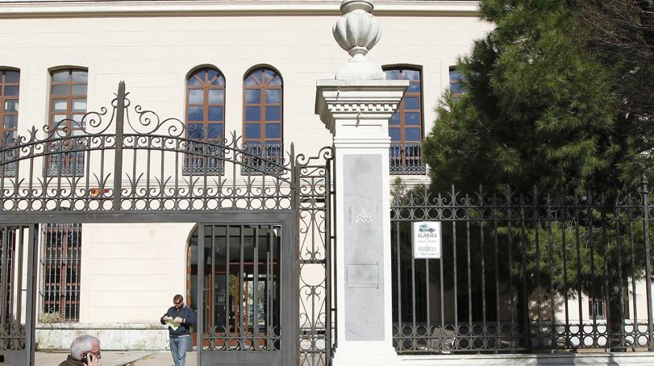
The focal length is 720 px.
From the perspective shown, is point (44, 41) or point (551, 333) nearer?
point (551, 333)

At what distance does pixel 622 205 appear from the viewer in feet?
25.3

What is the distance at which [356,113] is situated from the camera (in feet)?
23.7

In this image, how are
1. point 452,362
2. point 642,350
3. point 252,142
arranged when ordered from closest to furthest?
1. point 452,362
2. point 642,350
3. point 252,142

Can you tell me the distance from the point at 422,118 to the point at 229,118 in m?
5.09

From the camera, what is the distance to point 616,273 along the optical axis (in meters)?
10.4

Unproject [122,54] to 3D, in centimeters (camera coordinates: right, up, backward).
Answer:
(-548, 344, -1912)

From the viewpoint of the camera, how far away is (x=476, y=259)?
38.1ft

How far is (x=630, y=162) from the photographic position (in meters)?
10.2

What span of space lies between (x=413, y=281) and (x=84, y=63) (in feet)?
48.3

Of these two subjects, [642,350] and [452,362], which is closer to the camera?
[452,362]

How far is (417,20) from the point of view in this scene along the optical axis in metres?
19.4

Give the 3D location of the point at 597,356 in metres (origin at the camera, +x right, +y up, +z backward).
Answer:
(2.76, -1.77, -7.36)

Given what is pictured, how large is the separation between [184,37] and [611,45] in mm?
14357

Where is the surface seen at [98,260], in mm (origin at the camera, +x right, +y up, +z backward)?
(-5827, -1986, -18190)

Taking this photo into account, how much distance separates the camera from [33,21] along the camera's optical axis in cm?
1925

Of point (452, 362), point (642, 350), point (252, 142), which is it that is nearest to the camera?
point (452, 362)

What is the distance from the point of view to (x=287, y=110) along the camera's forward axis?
1884 centimetres

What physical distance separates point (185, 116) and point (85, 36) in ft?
11.4

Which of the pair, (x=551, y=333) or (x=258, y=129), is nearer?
(x=551, y=333)

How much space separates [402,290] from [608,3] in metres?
8.08

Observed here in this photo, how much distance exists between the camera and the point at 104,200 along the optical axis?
7.07 meters

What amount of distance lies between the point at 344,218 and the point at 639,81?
3035 mm
